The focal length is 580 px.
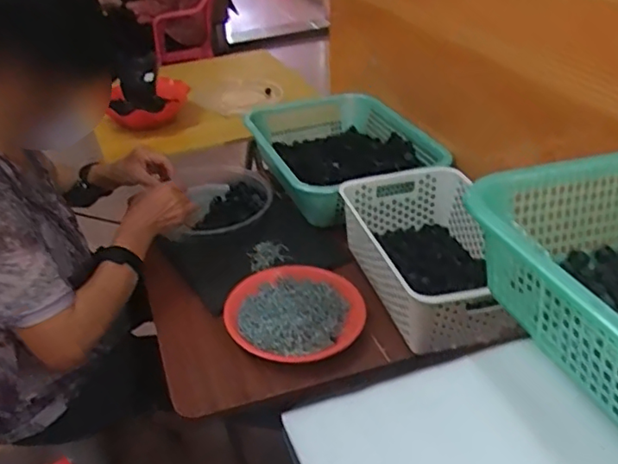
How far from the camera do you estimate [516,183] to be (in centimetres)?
55.2

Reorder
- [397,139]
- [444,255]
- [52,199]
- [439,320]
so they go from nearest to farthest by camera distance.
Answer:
[439,320] → [52,199] → [444,255] → [397,139]

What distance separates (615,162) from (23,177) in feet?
2.277

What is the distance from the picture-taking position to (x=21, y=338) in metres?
0.715

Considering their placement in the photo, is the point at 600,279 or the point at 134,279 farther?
the point at 134,279

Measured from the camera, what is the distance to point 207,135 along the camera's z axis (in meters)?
1.381

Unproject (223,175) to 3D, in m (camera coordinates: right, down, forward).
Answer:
(-0.172, -0.113, 1.168)

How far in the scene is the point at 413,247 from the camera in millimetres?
973

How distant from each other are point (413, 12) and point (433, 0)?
0.114 m

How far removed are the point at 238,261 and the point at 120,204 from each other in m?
0.309

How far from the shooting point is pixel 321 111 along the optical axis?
1.355 metres

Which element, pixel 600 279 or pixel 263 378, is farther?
pixel 263 378

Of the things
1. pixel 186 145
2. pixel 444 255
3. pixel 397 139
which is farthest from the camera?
pixel 186 145

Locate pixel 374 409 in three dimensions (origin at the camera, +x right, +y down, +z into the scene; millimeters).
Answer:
(48, 131, 436)

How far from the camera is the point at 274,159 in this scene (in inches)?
45.87

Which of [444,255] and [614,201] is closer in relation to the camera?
[614,201]

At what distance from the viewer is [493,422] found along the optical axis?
0.425 m

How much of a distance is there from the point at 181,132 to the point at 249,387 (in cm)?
81.5

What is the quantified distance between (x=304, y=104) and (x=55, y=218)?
0.687 m

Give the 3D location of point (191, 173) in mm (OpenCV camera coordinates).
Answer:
(-236, -117, 1153)

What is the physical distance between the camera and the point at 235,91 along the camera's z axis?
64.18 inches

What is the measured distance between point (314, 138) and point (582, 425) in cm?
100.5

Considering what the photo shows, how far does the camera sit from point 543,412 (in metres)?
0.431
